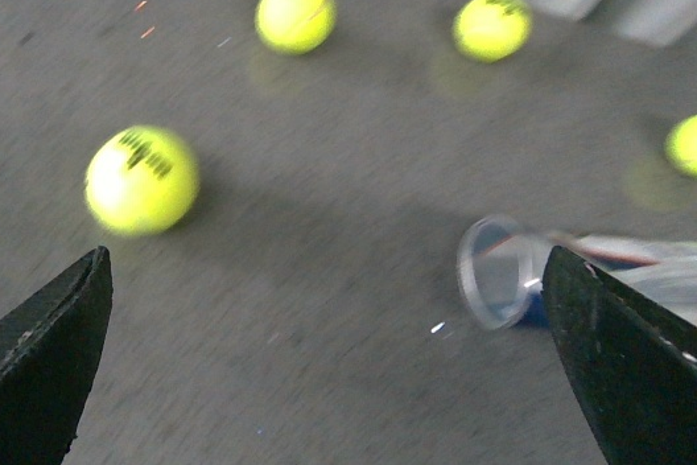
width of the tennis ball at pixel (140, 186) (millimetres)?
70 mm wide.
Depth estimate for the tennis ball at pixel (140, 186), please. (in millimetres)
Looks like 319 mm.
